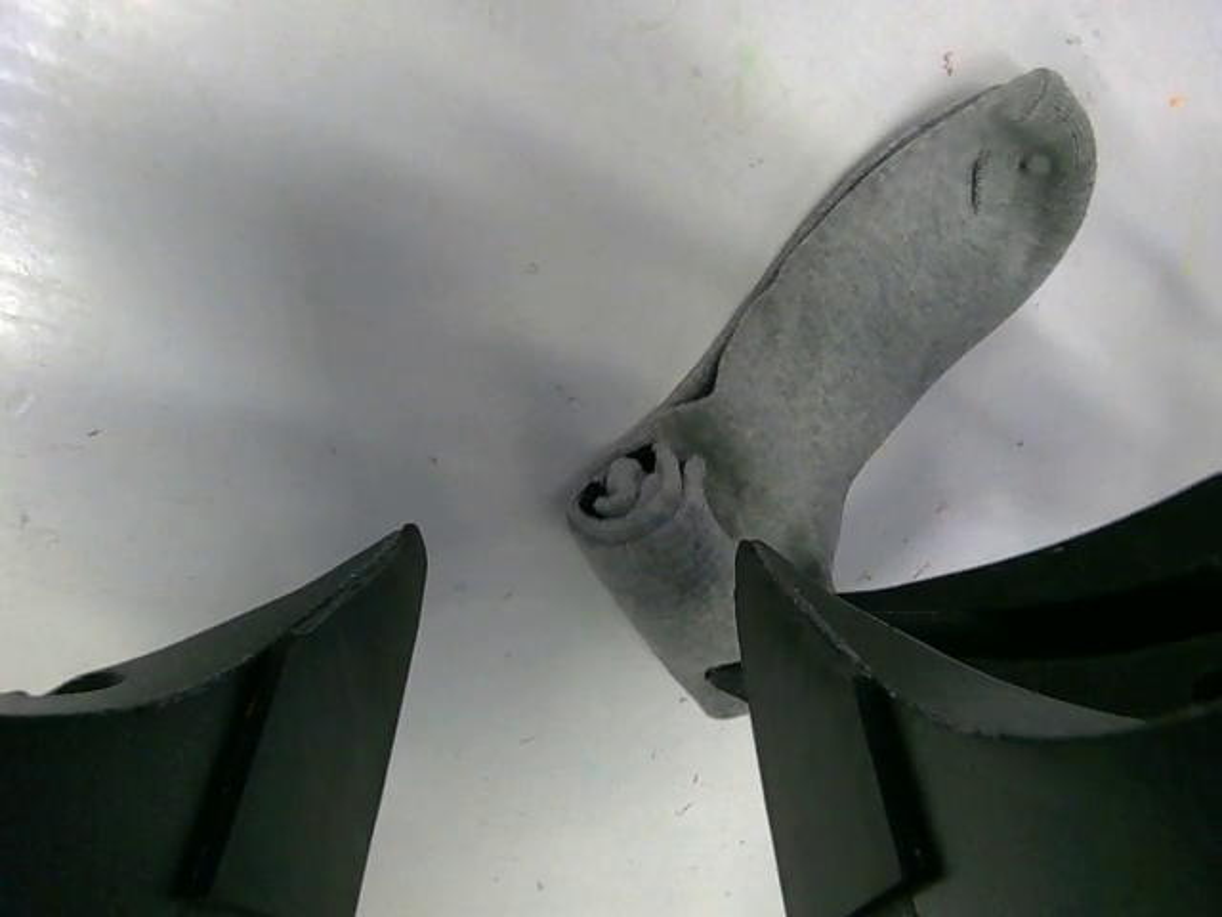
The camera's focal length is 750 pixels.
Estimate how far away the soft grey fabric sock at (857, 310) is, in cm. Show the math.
Physical size ≈ 18.2 cm
Edge pixels: (636, 628), (1022, 75)
Size in the image = √((1022 - 636)² + (628 - 75)²) = 674 px
Distance = focal length · physical size / size in the image = 750 · 18.2 / 674 = 20.3 cm
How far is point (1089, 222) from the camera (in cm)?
24.6
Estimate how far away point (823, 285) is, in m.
0.201
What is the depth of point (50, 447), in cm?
13.5
